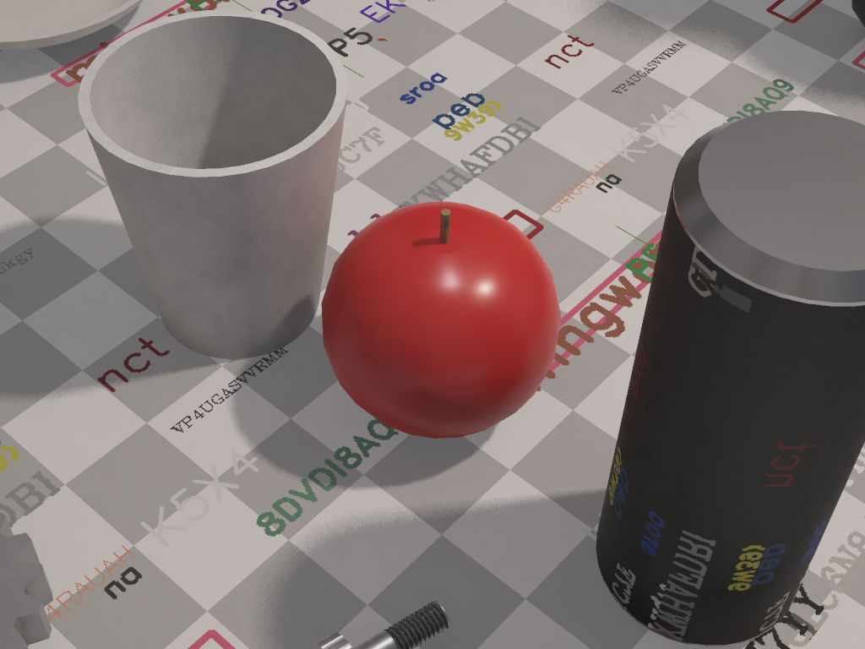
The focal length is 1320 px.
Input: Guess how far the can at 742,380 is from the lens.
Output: Roughly 0.256 m from the viewpoint.
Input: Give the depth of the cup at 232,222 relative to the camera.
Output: I'd estimate 0.341 m.
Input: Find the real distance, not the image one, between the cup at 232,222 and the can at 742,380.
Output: Straight line: 0.145 m.
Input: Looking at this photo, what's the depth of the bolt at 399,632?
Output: About 0.320 m.
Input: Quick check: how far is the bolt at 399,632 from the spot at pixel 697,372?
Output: Around 0.106 m, point to point.
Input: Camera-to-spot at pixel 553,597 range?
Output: Depth: 0.342 m.
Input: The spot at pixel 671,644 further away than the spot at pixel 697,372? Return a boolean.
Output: True
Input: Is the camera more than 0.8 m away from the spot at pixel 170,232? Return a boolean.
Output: False
